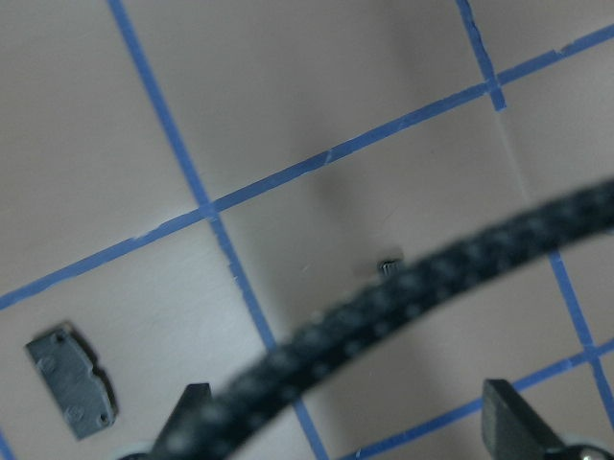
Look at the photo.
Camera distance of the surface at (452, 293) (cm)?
9.0 centimetres

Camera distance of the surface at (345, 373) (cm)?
36.9 centimetres

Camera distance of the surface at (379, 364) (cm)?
36.8 centimetres

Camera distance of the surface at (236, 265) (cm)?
35.7 centimetres

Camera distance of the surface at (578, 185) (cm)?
35.5 centimetres

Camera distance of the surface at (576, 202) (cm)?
9.7 centimetres

